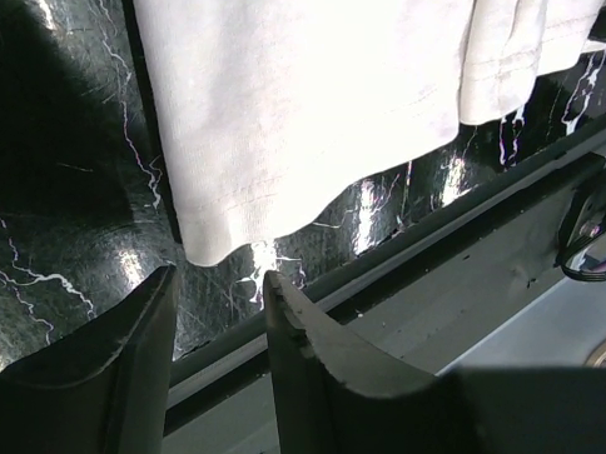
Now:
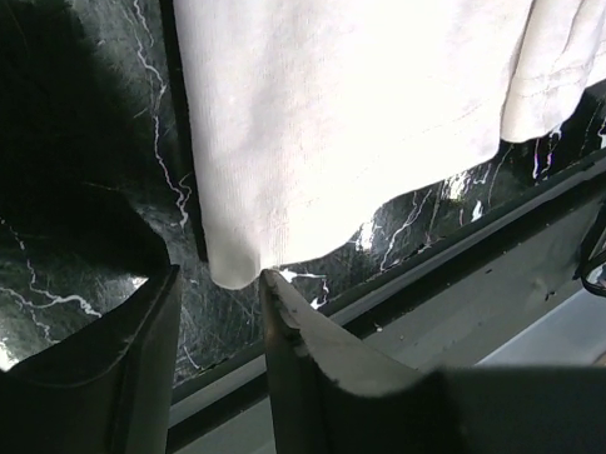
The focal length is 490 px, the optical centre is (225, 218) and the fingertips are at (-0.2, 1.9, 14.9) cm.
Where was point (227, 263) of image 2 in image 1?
[199, 241]
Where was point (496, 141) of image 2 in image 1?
[455, 125]
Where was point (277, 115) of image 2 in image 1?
[235, 97]
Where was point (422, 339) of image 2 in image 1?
[405, 326]
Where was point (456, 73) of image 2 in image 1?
[408, 58]
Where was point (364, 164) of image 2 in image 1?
[326, 145]
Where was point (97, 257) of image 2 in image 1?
[75, 236]
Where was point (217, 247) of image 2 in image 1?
[188, 226]
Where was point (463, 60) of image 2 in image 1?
[414, 46]
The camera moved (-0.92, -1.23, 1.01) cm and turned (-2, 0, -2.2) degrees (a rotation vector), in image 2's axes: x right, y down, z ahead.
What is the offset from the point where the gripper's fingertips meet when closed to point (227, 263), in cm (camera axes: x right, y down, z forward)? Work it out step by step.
Same point in image 1: (199, 241)
Lens distortion: small
With the camera's turn undone = (199, 241) rotated by (2, 0, 2.2) degrees = (198, 223)
Parallax in y = 223 − 263 = -40 px
Pixels from centre = 223 − 218 = 5 px
Depth = (focal length × move down − pixels from centre × move ahead) ÷ parallax = (490 × (-1.23) − 5 × 1.01) ÷ (-40) = (-602.7 − 5.05) ÷ (-40) = -607.75 ÷ (-40) = 15.2 cm
Right of the camera = (x − centre x) × depth ÷ focal length = (227 − 225) × 15.2 ÷ 490 = 0.1 cm
Down from the camera = (y − centre y) × depth ÷ focal length = (263 − 218) × 15.2 ÷ 490 = 1.4 cm
Offset = (right, down, depth) − fingertips = (0.1, 1.4, 15.2) − (-0.2, 1.9, 14.9) = (0.3, -0.5, 0.3) cm
Is that point where the fingertips would close? maybe
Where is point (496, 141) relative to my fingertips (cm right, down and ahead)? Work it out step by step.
Same point in image 1: (455, 125)
Lens distortion: small
With the camera's turn undone = (455, 125) rotated by (2, 0, 2.2) degrees = (460, 116)
Parallax in x = 460 − 496 = -36 px
Pixels from centre = 460 − 225 = 235 px
Depth = (focal length × move right − pixels from centre × move ahead) ÷ parallax = (490 × (-0.92) − 235 × 1.01) ÷ (-36) = (-450.8 − 237.35) ÷ (-36) = -688.15 ÷ (-36) = 19.1 cm
Right of the camera = (x − centre x) × depth ÷ focal length = (496 − 225) × 19.1 ÷ 490 = 10.6 cm
Down from the camera = (y − centre y) × depth ÷ focal length = (141 − 218) × 19.1 ÷ 490 = -3.0 cm
Offset = (right, down, depth) − fingertips = (10.6, -3.0, 19.1) − (-0.2, 1.9, 14.9) = (10.8, -4.9, 4.2) cm
Is that point where the fingertips would close? no
